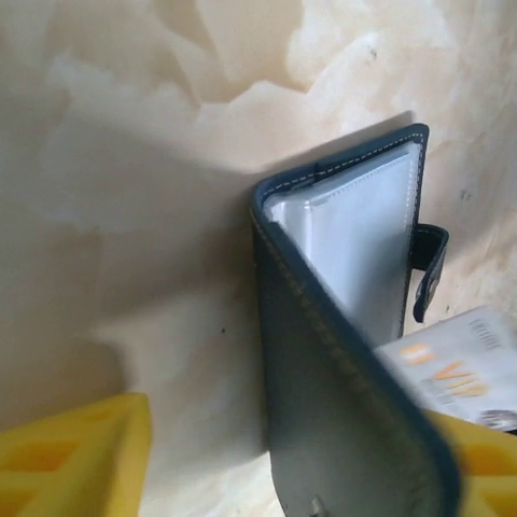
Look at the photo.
From where the picture was taken, the card holder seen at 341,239 is about 12.8 cm away.
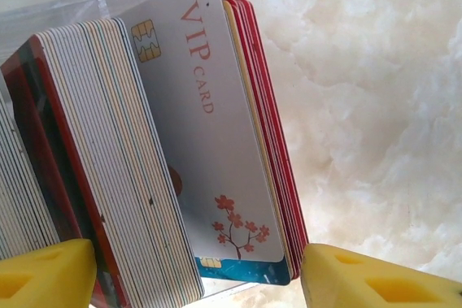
From where the picture was taken, the pale VIP card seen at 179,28 is about 8.9 cm away.
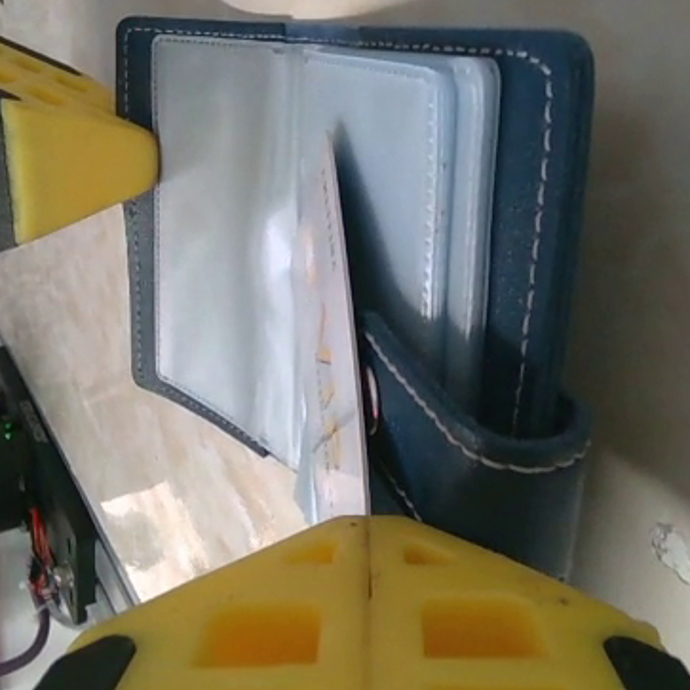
From where the picture was taken, the card holder seen at 485,462 is about 8.4 cm away.
